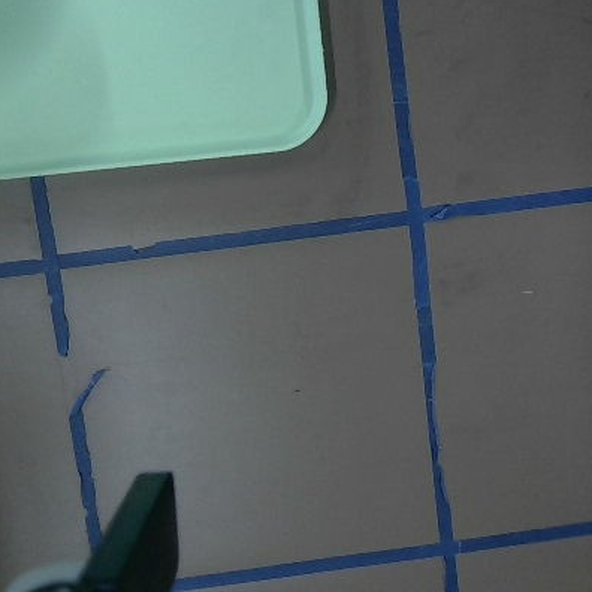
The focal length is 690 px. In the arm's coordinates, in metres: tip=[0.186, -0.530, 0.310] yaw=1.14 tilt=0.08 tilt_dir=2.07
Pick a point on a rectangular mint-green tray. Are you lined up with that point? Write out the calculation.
Rectangular mint-green tray: pixel (136, 24)
Spot straight below the gripper: (331, 301)
Error right in the picture: about -0.122 m
Error up in the picture: about 0.183 m
Picture right, in the arm's axes = (cos(yaw), sin(yaw)) = (cos(1.14), sin(1.14)) = (0.418, 0.909)
Picture up, in the arm's axes = (-sin(yaw), cos(yaw)) = (-0.909, 0.418)
Move = error right * picture right + error up * picture up = -0.122 * (0.418, 0.909) + 0.183 * (-0.909, 0.418) = (-0.217, -0.034) m
New position = tip + move = (0.186, -0.530) + (-0.217, -0.034) = (-0.031, -0.564) m
Distance to move = sqrt((-0.217)^2 + (-0.034)^2) = 0.220 m
Lined up (within 0.02 m)? 0.220 >= 0.02, so no
